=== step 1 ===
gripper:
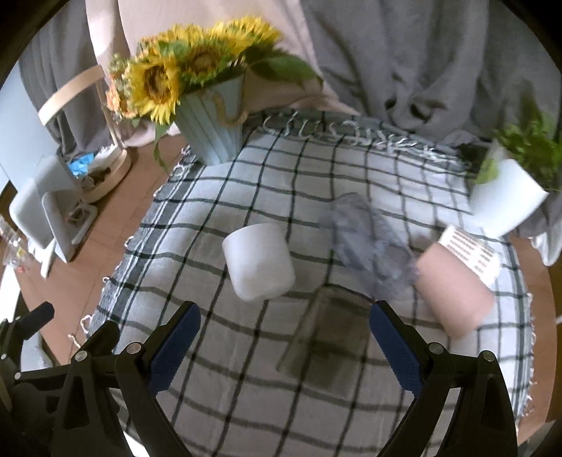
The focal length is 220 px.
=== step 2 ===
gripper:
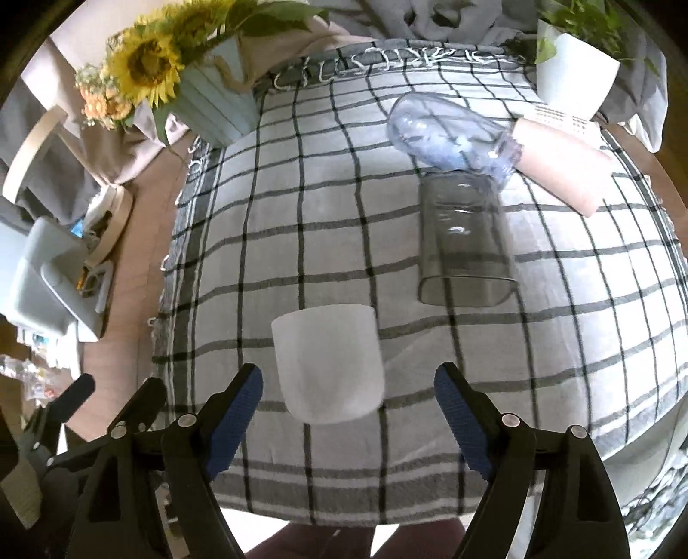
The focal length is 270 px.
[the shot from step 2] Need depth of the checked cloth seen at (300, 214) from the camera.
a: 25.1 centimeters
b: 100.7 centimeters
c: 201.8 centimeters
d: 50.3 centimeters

a

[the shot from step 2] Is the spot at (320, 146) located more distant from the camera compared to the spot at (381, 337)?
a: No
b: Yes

b

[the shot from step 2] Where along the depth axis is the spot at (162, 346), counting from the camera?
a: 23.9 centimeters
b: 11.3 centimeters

a

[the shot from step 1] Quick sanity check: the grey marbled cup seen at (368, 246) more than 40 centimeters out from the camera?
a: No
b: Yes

a

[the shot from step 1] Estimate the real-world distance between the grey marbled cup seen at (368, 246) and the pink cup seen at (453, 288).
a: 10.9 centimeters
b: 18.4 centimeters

a

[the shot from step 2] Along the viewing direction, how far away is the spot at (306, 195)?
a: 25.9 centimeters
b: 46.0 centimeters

a

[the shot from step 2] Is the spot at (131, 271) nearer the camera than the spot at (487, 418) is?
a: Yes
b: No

b

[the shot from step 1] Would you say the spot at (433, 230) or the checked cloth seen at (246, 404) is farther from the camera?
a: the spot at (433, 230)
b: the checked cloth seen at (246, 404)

a

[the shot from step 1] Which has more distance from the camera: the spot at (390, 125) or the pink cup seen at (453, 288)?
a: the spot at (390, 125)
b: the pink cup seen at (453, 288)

a

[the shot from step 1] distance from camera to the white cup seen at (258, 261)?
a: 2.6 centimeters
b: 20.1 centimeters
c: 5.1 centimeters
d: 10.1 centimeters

b

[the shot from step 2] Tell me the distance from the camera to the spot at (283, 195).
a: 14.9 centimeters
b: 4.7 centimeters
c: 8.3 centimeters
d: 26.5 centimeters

d

